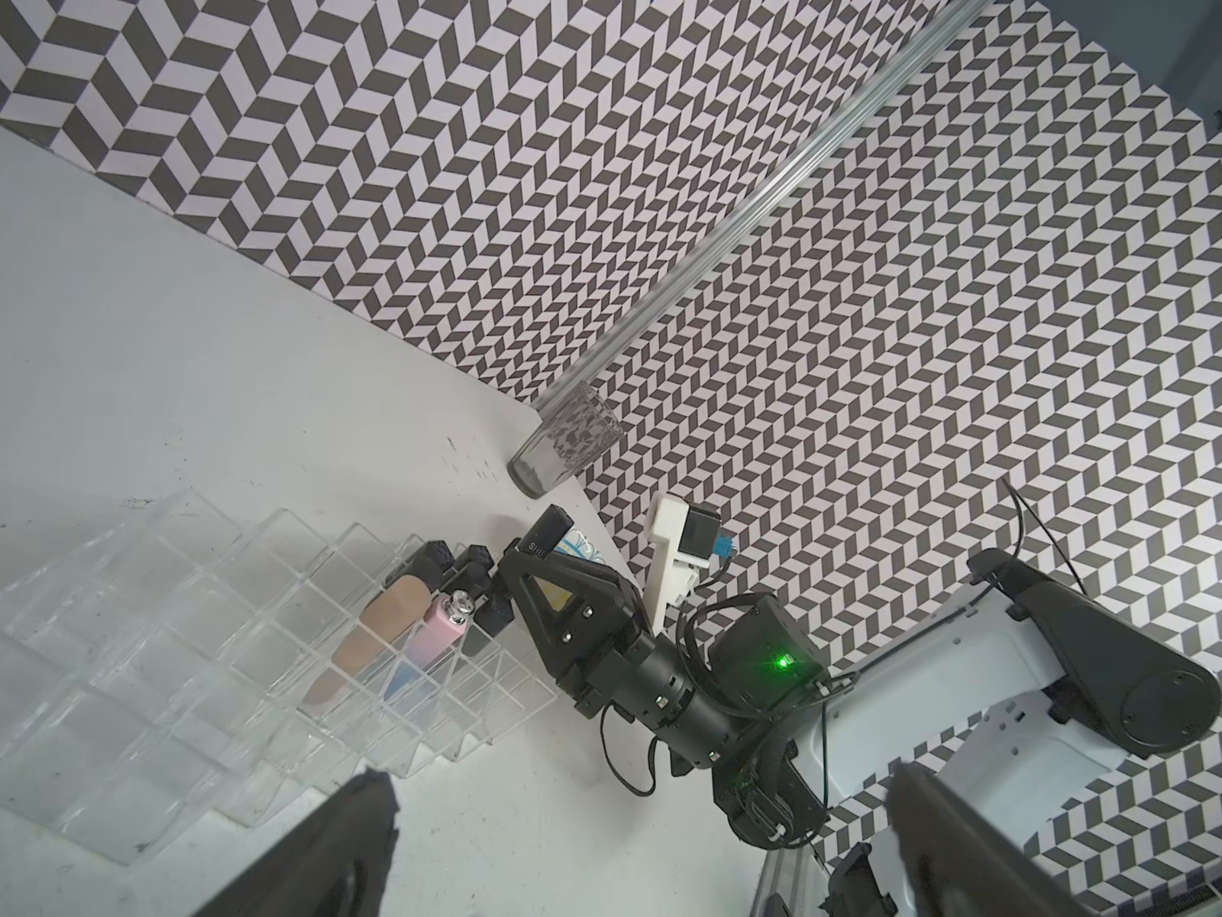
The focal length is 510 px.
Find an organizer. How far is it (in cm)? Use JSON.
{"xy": [129, 632], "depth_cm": 22.9}
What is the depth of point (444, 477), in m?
0.54
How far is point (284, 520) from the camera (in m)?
0.34
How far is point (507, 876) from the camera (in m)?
0.31
